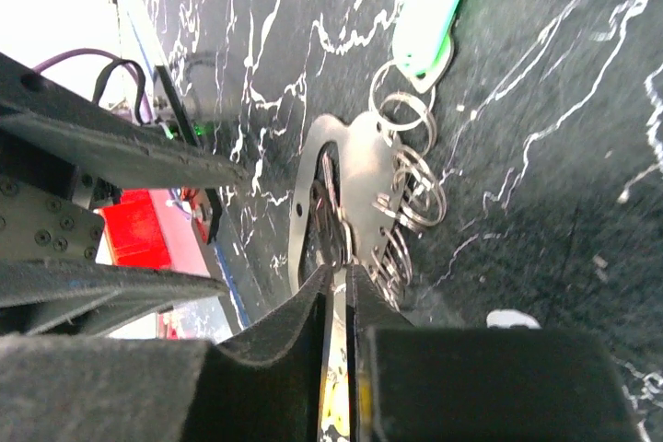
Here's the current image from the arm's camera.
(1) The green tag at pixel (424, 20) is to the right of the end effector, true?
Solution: yes
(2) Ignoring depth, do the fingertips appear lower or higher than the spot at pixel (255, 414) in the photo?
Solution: higher
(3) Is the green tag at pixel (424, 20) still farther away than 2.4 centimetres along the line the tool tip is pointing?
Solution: yes
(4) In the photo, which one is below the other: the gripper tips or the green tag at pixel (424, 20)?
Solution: the gripper tips
